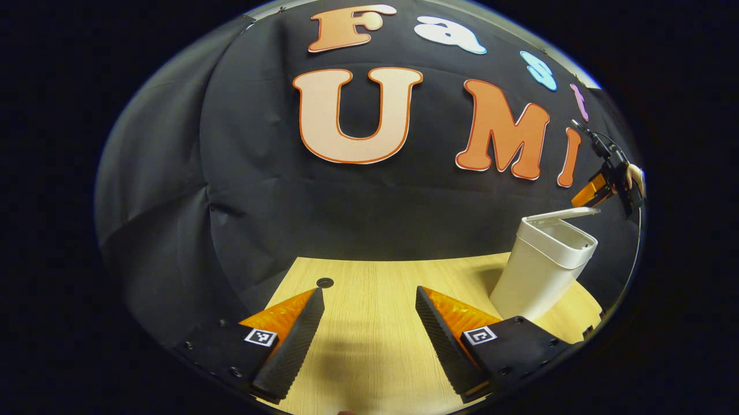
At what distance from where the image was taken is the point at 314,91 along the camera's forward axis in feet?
1.13

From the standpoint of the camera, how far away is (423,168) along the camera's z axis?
16.68 inches

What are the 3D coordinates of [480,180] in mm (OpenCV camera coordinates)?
(288, -94, 414)

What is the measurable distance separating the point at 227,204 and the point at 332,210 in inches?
11.92

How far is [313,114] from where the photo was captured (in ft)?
1.22

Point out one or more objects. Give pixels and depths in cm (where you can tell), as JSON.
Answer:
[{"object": "pale wooden desktop", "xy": [370, 351], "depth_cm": 29.1}, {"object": "white desktop garbage bin", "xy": [540, 266]}]

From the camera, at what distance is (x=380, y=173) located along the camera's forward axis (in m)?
0.44

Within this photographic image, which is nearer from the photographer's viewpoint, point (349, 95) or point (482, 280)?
point (349, 95)

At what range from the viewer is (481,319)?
0.235 feet

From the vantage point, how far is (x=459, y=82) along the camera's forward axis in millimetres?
308

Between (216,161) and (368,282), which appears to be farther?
(368,282)

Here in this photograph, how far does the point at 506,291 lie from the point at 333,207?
21.38 inches

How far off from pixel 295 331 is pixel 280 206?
0.47m

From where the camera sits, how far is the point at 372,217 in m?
0.49

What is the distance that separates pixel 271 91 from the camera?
0.33m

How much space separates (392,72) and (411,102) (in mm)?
100

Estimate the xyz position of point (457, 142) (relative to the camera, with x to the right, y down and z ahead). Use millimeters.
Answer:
(217, -196, 392)
